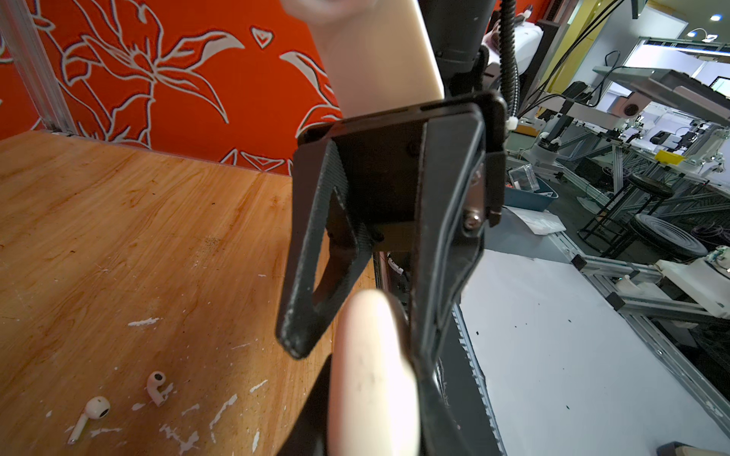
To grasp the earbud at x=156, y=379, the jaws have to slide left.
The earbud at x=156, y=379 has a depth from the camera of 10.2 in.
